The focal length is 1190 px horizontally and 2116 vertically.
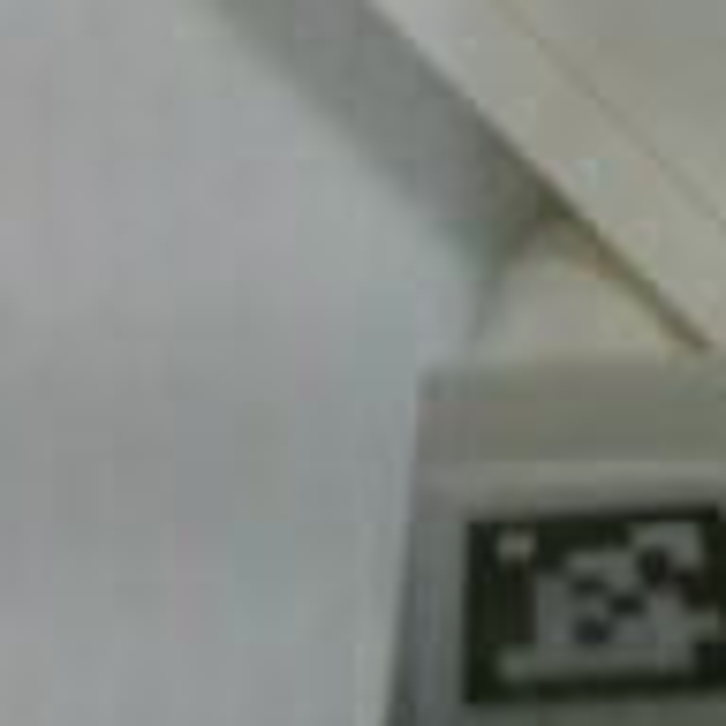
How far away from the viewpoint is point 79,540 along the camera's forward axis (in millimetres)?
174

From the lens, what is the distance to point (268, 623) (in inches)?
6.63

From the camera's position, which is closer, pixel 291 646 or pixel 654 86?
pixel 654 86

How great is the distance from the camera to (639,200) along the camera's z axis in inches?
4.87

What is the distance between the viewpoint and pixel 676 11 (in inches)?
4.72

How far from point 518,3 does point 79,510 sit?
3.17 inches

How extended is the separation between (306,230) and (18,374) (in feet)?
0.14

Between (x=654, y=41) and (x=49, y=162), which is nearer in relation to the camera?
(x=654, y=41)

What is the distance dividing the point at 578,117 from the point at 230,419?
6.1 cm

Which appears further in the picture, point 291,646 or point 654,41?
point 291,646

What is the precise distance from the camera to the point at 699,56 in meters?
0.12

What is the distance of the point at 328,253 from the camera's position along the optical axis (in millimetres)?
159

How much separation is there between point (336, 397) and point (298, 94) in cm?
2.3

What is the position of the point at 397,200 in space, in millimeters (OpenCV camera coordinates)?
(4, -12, 156)

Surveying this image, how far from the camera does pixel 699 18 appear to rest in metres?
0.12

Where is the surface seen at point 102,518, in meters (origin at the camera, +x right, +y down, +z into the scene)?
(-0.035, 0.012, 0.173)

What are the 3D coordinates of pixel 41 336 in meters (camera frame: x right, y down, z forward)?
(-0.043, -0.002, 0.172)

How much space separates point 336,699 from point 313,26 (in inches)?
2.03

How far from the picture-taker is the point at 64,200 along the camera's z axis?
0.17m

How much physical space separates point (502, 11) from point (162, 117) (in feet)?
0.18

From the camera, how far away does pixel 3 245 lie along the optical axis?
0.17m
